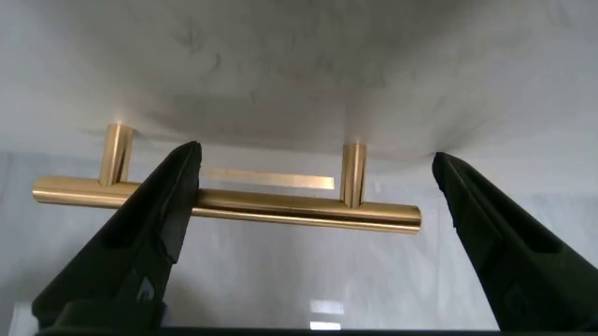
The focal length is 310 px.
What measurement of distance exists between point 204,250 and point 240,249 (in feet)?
0.21

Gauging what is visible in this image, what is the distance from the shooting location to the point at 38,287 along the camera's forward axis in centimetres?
52.3

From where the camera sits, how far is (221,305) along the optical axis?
0.53 meters

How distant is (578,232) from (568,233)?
2.3cm

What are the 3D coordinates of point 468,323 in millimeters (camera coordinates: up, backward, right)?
(-279, -531, 301)

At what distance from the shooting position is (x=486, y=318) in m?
0.53

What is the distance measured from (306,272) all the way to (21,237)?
50.4 centimetres

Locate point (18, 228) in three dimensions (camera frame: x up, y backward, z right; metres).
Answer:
(-0.111, -0.534, -0.493)

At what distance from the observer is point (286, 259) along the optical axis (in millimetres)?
539

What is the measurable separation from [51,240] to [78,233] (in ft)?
0.16

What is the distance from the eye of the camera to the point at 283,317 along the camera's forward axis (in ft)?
1.75

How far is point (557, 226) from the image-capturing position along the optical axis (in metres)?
0.56

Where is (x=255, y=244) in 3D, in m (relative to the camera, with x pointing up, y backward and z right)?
(-0.139, -0.540, -0.074)

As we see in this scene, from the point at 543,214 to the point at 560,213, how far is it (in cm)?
3.9

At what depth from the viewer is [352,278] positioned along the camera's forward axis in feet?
1.77

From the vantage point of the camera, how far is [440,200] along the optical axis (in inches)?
21.17

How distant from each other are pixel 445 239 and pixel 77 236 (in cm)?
65.8

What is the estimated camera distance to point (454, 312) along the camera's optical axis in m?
0.54
